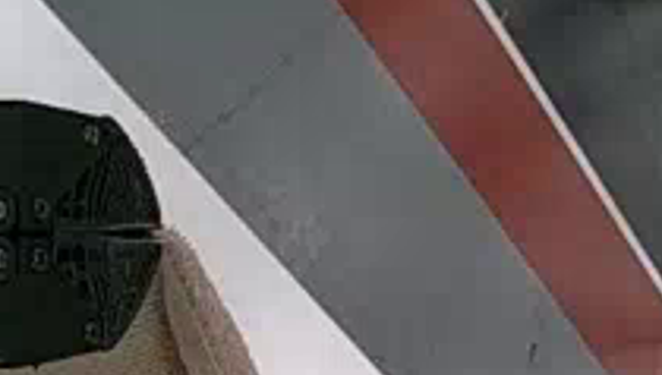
What is the depth value of the spot at (458,184)? (in meters)
Answer:
2.28 m
Given 2 m, is the spot at (471,48) nearer the camera than that? True or false?
Answer:
false
How far would I have to move to get from the spot at (565,367) to the spot at (345,348) in a straight line? (in meters)
Answer:
2.10 m
the camera and the spot at (565,367) more than 3 m apart? True or false?
Answer:
false
